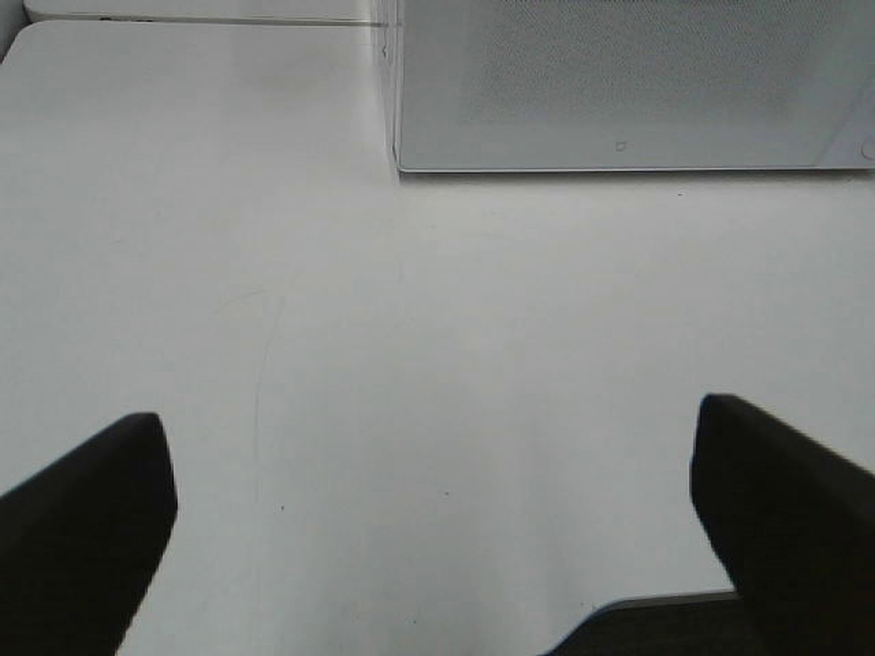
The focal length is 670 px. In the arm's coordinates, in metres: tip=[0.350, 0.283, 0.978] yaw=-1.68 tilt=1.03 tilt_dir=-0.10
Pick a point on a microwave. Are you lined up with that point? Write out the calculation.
Microwave: pixel (499, 85)
Spot straight below the gripper: below the picture
Error right in the picture: about 0.048 m
Error up in the picture: about 0.366 m
Picture right, in the arm's axes = (cos(yaw), sin(yaw)) = (cos(-1.68), sin(-1.68)) = (-0.109, -0.994)
Picture up, in the arm's axes = (-sin(yaw), cos(yaw)) = (0.994, -0.109)
Move = error right * picture right + error up * picture up = 0.048 * (-0.109, -0.994) + 0.366 * (0.994, -0.109) = (0.359, -0.088) m
Target = tip + move = (0.350, 0.283) + (0.359, -0.088) = (0.709, 0.195) m
Length of the move = sqrt(0.359^2 + (-0.088)^2) = 0.370 m
Lined up (within 0.02 m)? 0.370 >= 0.02, so no
